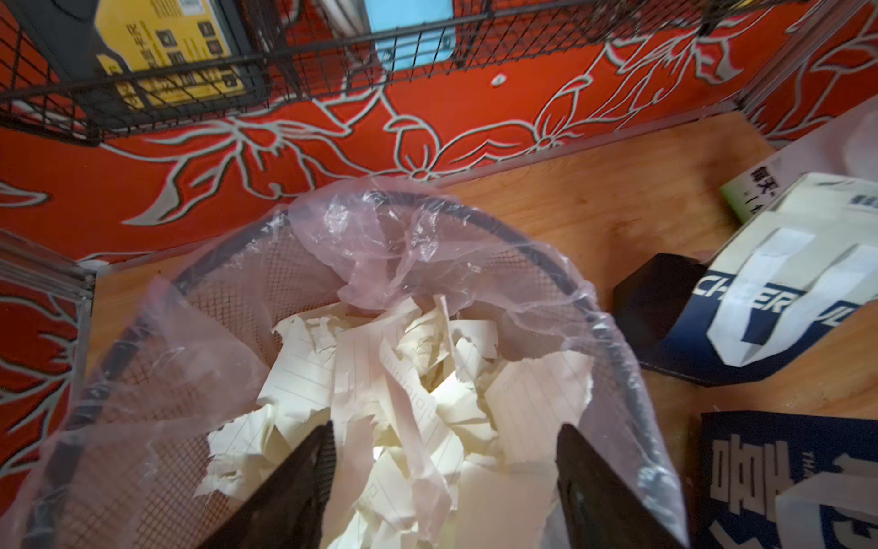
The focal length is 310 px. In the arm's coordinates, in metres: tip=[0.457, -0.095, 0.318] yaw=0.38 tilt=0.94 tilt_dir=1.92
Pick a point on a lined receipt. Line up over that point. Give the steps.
Lined receipt: at (538, 395)
Spot straight below the gripper: (438, 436)
Offset right in the picture: about 0.051 m
Offset up in the picture: about 0.018 m
Picture right, in the arm's axes = (cos(yaw), sin(yaw)) = (cos(0.38), sin(0.38)) = (0.929, 0.371)
Picture up, in the arm's axes = (-sin(yaw), cos(yaw)) = (-0.371, 0.929)
Move = offset right * picture right + offset up * picture up = 0.051 * (0.929, 0.371) + 0.018 * (-0.371, 0.929) = (0.041, 0.036) m
New position = tip + move = (0.457, -0.095) + (0.041, 0.036) = (0.498, -0.059) m
Distance to move = sqrt(0.041^2 + 0.036^2) = 0.055 m
Lined up to begin with (within 0.02 m)? 0.055 >= 0.02, so no
